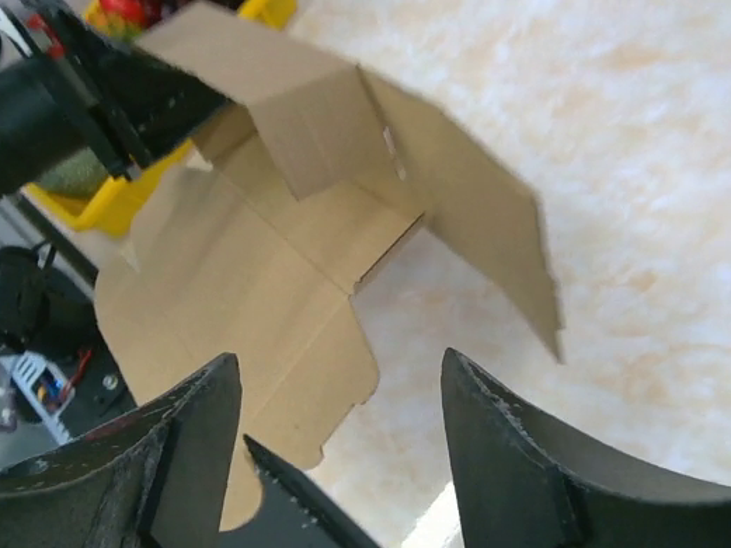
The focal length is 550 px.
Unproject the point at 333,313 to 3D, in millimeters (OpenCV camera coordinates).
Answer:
(-16, 19, 267)

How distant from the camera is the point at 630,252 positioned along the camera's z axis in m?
0.426

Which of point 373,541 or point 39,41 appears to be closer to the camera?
point 39,41

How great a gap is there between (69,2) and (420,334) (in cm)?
62.3

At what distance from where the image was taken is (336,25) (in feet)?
2.044

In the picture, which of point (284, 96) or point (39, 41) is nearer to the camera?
point (284, 96)

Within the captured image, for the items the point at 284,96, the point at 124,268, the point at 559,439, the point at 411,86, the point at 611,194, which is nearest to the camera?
the point at 559,439

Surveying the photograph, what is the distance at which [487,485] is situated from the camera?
0.102 meters

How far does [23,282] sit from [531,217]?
46.4 centimetres

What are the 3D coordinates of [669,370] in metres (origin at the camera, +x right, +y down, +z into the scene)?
(0.214, 0.068, 0.387)

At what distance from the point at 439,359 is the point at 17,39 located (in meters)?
0.345

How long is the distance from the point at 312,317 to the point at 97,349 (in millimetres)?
375

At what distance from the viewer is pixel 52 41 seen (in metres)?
0.272

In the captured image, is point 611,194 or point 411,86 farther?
point 411,86

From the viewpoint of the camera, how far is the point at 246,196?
1.142 ft

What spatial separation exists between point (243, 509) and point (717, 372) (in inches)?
12.85

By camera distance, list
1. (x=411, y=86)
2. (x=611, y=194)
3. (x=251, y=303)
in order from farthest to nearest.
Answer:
(x=411, y=86) > (x=611, y=194) > (x=251, y=303)

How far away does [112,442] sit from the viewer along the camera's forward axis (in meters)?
0.084

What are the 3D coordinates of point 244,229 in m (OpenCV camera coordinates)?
(-0.074, -0.027, 0.337)

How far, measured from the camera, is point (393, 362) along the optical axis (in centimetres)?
45.5

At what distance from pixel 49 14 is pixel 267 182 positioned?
139mm

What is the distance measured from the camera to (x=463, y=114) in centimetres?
52.3

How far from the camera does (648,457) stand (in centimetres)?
37.1
